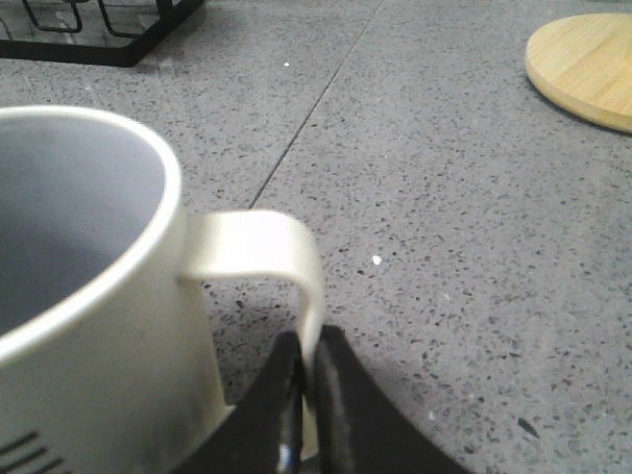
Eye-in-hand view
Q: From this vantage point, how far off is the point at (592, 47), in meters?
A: 0.303 m
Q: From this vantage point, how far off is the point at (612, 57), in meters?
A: 0.294 m
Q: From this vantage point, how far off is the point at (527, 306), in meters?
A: 0.188 m
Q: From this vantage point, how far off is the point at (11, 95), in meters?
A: 0.325 m
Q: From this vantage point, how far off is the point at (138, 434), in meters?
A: 0.087 m
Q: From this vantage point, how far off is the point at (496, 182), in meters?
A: 0.240 m
